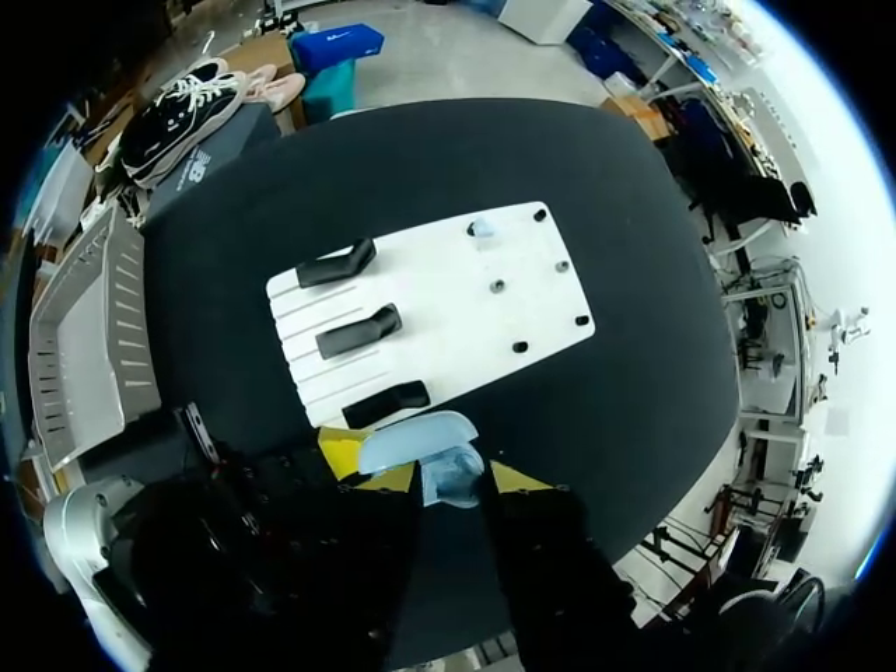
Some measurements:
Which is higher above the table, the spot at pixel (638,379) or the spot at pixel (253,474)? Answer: The spot at pixel (253,474)
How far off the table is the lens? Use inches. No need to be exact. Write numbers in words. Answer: Ten inches
